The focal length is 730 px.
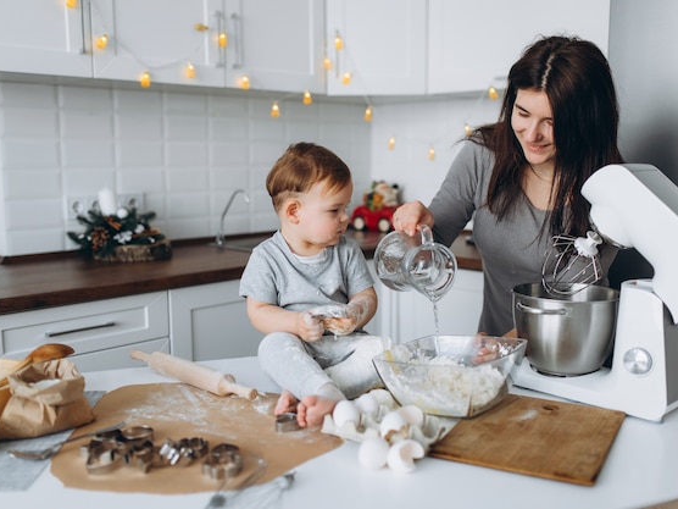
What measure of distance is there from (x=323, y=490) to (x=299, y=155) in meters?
0.66

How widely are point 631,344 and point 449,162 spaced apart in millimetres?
2074

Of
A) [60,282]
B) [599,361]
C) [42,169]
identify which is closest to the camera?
[599,361]

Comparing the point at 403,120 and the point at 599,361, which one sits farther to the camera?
the point at 403,120

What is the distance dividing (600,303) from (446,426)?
0.36 m

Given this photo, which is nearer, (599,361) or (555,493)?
(555,493)

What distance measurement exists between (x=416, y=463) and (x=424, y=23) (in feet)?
6.97

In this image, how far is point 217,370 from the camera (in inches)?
53.6

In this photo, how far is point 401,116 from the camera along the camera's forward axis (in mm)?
3358

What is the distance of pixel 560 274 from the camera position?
163 cm

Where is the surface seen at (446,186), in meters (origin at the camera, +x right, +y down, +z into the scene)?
(0.28, -0.17, 1.86)

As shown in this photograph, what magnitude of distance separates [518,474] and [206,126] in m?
2.24

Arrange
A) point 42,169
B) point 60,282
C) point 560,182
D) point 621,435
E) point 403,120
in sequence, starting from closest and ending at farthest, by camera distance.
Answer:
point 621,435
point 560,182
point 60,282
point 42,169
point 403,120

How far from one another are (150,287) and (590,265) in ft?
4.04

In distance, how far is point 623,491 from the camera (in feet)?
2.94

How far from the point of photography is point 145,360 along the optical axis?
4.51 ft

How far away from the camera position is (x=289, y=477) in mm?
912

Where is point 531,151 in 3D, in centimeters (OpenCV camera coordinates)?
(42, -22, 158)

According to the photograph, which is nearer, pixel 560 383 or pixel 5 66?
pixel 560 383

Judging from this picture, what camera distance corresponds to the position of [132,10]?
2305mm

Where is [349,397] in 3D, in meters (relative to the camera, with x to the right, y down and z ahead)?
(0.02, 0.24, 1.25)

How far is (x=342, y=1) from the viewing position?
2844 mm

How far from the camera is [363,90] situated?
2.87 meters
